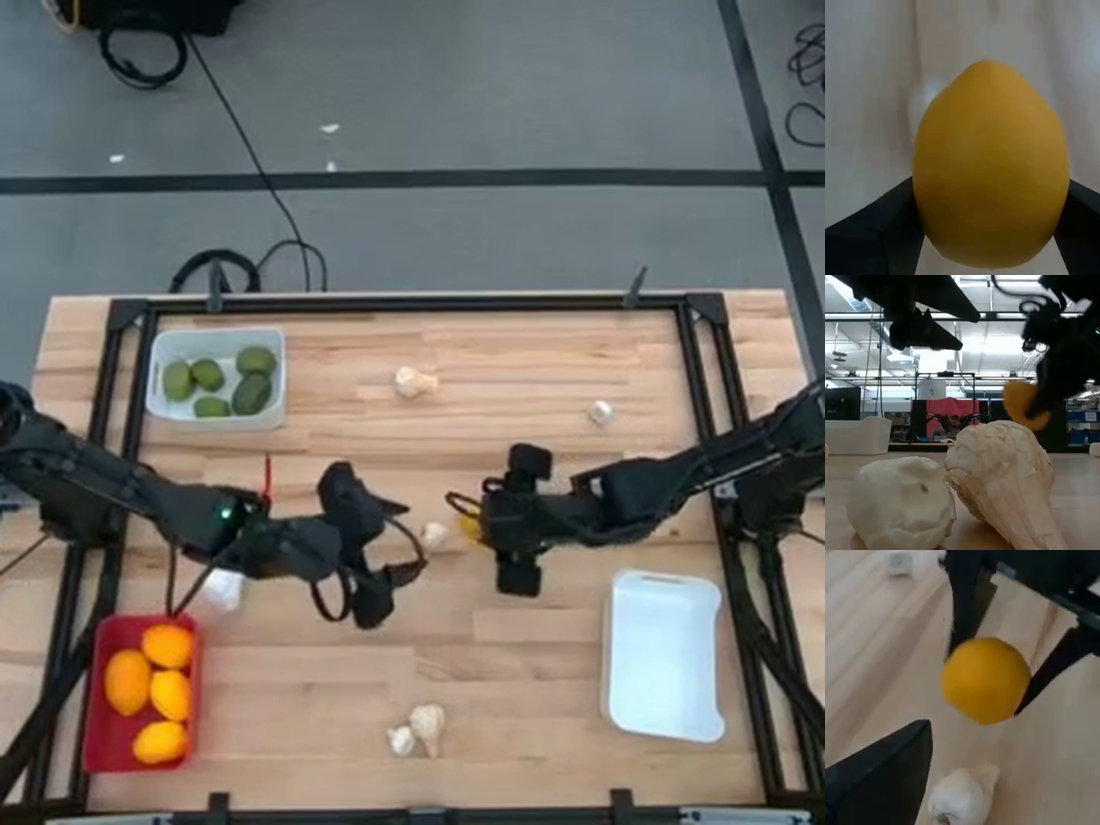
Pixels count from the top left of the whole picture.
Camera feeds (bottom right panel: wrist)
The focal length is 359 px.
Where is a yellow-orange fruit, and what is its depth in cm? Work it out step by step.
Location: (986, 680)
Endpoints: (946, 659), (1022, 698)
Apparent size = √((1022 - 946)² + (698 - 659)²) = 85 px
Physical size ≈ 5.0 cm
Distance = focal length · physical size / apparent size = 359 · 5.0 / 85 = 21.1 cm
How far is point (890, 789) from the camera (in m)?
0.079
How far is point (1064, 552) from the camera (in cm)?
16.6
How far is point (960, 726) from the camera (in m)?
0.305
